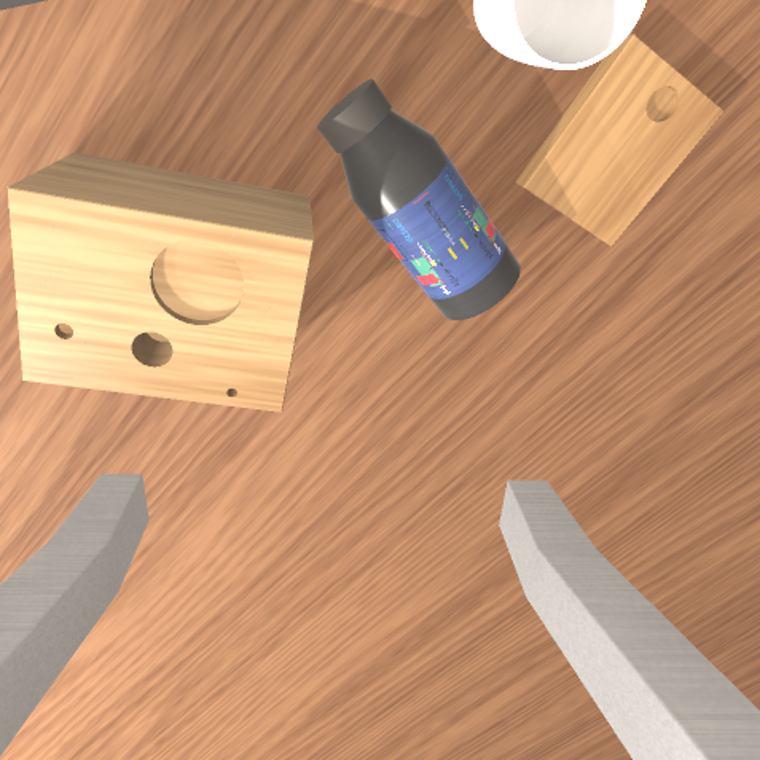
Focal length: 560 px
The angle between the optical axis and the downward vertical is 33 deg.
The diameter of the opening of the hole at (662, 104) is 0.015 m.
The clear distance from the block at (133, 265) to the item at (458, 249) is 0.018 m.
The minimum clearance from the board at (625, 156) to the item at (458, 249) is 0.023 m.
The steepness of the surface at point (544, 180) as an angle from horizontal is 0 deg.
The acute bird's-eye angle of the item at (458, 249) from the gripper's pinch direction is 50 deg.
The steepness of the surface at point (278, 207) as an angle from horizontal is 90 deg.
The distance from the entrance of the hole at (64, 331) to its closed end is 0.004 m.
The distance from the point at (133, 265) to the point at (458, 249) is 0.135 m.
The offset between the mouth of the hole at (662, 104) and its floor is 0.004 m.
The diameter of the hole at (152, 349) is 0.017 m.
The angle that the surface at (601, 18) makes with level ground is 88 deg.
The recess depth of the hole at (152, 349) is 0.022 m.
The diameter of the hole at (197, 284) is 0.036 m.
